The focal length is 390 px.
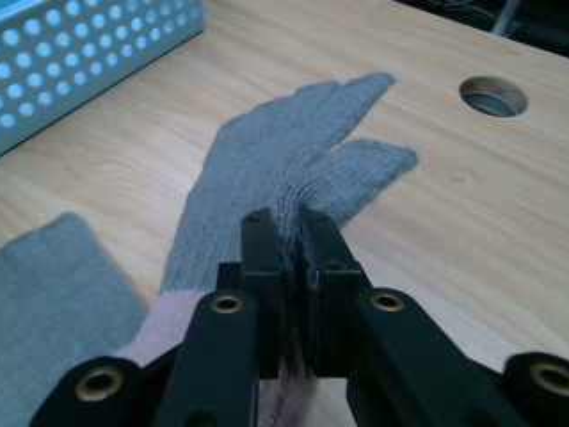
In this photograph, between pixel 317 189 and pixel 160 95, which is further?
pixel 160 95

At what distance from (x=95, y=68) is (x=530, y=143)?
12.67 inches

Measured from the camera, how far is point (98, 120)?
11.03 inches

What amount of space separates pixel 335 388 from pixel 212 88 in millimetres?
235

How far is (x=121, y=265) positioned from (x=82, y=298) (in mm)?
27

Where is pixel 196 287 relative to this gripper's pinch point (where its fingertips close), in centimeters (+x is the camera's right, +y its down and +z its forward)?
(-3.3, 2.0, 3.5)

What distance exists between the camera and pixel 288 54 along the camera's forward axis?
0.335 m

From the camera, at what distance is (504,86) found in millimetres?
321

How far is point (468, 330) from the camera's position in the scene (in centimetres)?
20.5

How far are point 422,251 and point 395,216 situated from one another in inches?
1.06

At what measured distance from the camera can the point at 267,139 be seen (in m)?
0.178

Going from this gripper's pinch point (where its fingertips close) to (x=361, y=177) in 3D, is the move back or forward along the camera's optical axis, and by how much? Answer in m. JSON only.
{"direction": "forward", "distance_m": 0.039}

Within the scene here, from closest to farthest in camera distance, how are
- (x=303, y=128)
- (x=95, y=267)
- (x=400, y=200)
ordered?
(x=303, y=128), (x=95, y=267), (x=400, y=200)

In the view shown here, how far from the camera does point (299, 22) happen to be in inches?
14.33

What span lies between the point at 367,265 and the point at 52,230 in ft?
0.607

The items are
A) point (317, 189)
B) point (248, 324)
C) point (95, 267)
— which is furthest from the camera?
point (95, 267)

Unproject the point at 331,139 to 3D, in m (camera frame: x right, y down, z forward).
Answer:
(0.020, -0.031, 0.166)

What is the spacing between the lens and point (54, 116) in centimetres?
27.4

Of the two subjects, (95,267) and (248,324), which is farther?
(95,267)

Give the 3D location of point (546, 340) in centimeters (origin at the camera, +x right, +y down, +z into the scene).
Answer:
(13.2, 6.4, 20.5)

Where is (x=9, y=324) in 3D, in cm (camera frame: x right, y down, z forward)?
(-14.3, 5.8, 18.7)

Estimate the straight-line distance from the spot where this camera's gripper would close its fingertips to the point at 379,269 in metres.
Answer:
0.124

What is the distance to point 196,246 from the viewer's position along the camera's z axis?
0.158 m

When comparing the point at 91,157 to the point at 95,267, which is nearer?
the point at 95,267

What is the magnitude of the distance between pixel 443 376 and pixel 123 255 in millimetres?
199

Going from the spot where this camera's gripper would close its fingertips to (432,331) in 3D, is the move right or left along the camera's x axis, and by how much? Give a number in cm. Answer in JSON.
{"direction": "right", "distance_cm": 2.5}

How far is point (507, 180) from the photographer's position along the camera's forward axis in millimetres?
265
